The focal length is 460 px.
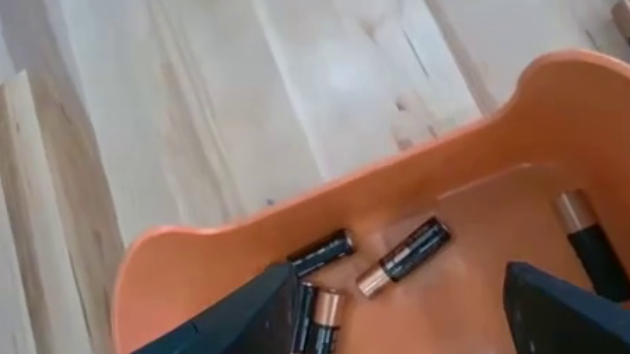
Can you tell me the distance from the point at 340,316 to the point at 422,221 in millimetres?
60

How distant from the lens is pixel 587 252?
6.79 inches

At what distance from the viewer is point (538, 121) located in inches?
6.34

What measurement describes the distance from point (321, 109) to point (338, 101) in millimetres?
10

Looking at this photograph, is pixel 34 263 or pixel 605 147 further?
pixel 34 263

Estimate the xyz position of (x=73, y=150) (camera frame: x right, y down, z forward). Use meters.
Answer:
(-0.159, -0.017, 0.320)

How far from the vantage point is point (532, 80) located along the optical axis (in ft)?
0.46

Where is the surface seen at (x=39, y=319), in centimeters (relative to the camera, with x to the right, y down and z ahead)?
(-17.7, 9.3, 30.7)

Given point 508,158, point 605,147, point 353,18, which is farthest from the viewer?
point 353,18

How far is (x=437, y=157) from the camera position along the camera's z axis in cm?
17.6

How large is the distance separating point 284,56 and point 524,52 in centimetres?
12.8

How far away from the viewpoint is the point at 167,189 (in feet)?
0.93

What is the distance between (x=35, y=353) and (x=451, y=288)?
0.27m

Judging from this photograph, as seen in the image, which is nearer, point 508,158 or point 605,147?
point 605,147

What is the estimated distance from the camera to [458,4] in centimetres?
22.8

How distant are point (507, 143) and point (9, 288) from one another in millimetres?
330

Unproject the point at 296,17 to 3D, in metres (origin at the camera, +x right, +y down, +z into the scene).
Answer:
(-0.010, -0.091, 0.267)

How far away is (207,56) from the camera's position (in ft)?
0.94

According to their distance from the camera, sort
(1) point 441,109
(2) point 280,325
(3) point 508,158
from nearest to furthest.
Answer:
(2) point 280,325, (3) point 508,158, (1) point 441,109

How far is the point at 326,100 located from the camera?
249 mm

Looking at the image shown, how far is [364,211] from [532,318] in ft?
0.42

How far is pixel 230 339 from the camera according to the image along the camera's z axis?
68mm

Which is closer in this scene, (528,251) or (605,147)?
(605,147)
